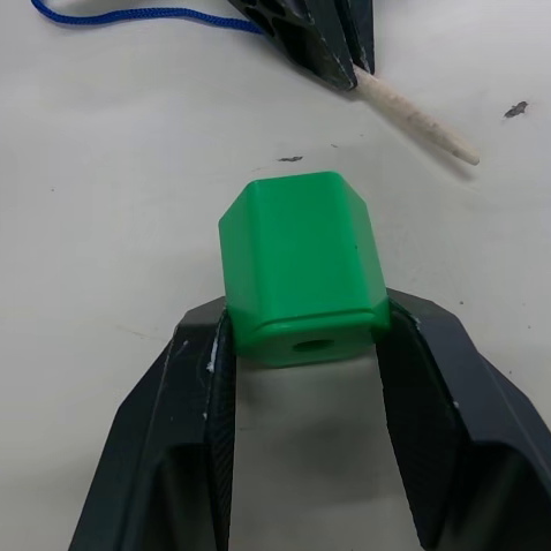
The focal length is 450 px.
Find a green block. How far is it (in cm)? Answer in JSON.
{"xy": [304, 288], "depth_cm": 7.7}
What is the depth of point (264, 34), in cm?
12.8
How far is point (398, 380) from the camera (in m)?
0.080
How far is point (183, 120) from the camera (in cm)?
12.8
